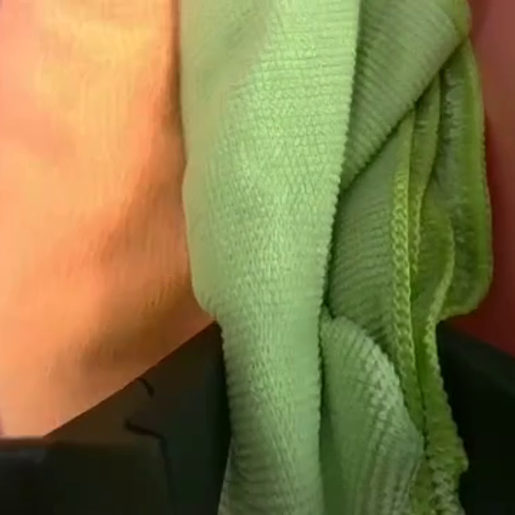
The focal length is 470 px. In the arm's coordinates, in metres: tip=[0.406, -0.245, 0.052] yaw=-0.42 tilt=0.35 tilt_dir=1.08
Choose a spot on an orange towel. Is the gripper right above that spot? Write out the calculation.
Orange towel: pixel (66, 215)
Where the gripper would land: (337, 336)
Error right in the image ≈ -0.063 m
Error up in the image ≈ 0.029 m
Image right, in the arm's axes = (cos(yaw), sin(yaw)) = (cos(-0.42), sin(-0.42)) = (0.913, -0.408)
Image up, in the arm's axes = (-sin(yaw), cos(yaw)) = (0.408, 0.913)
Move = error right · image right + error up · image up = -0.063 · (0.913, -0.408) + 0.029 · (0.408, 0.913) = (-0.046, 0.052) m
Goal = tip + move = (0.406, -0.245) + (-0.046, 0.052) = (0.360, -0.193) m
Distance to move = √((-0.046)² + 0.052²) = 0.069 m
Lined up (within 0.02 m)? 0.069 ≥ 0.02, so no
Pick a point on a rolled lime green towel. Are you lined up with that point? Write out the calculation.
Rolled lime green towel: pixel (324, 215)
Where the gripper would land: (337, 336)
Error right in the image ≈ -0.004 m
Error up in the image ≈ 0.027 m
Image right, in the arm's axes = (cos(yaw), sin(yaw)) = (cos(-0.42), sin(-0.42)) = (0.913, -0.408)
Image up, in the arm's axes = (-sin(yaw), cos(yaw)) = (0.408, 0.913)
Move = error right · image right + error up · image up = -0.004 · (0.913, -0.408) + 0.027 · (0.408, 0.913) = (0.007, 0.026) m
Goal = tip + move = (0.406, -0.245) + (0.007, 0.026) = (0.413, -0.219) m
Distance to move = √(0.007² + 0.026²) = 0.027 m
Lined up (within 0.02 m)? 0.027 ≥ 0.02, so no
